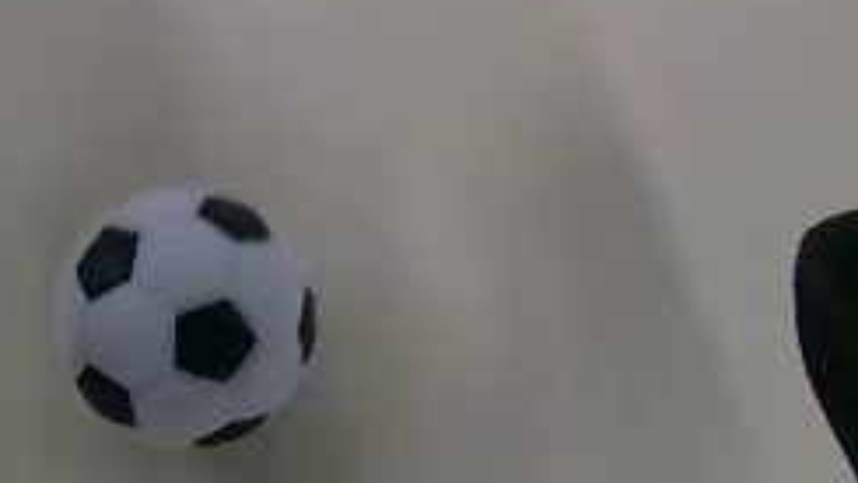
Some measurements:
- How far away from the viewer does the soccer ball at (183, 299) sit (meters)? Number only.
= 0.128
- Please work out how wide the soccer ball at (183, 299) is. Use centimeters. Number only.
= 2.4
